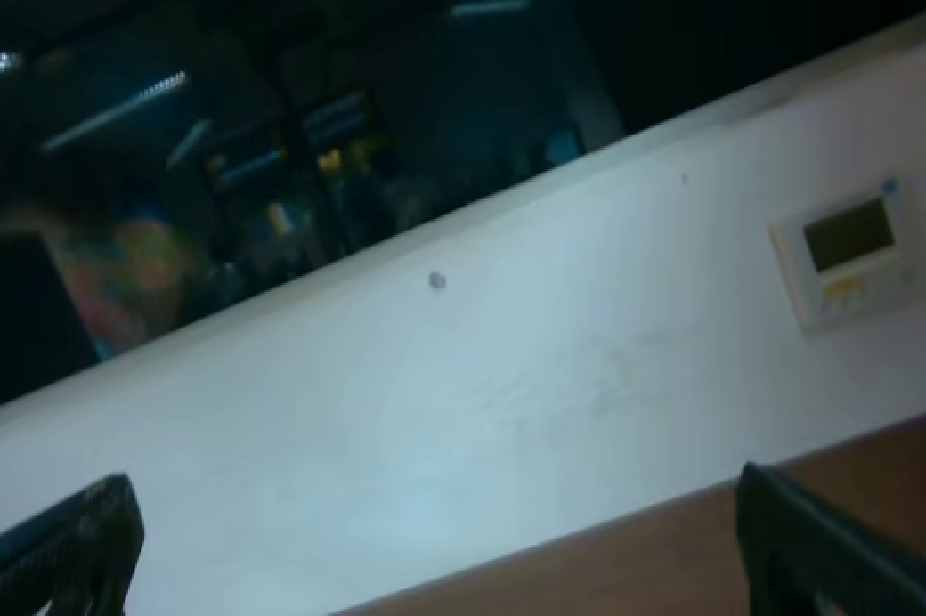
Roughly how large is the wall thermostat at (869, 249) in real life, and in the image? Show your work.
Real size ≈ 13.7 cm
Opposite edges: (784, 278), (919, 233)
Size in the image = √((919 − 784)² + (278 − 233)²) = 142 px
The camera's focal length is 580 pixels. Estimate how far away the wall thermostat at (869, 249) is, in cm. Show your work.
Depth = focal length × real size / size in the image = 580 × 13.7 / 142 = 56.0 cm
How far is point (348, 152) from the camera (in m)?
0.649
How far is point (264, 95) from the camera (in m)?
0.648
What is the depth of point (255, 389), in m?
0.662
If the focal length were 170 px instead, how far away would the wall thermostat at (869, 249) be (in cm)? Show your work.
Depth = focal length × real size / size in the image = 170 × 13.7 / 142 = 16.4 cm
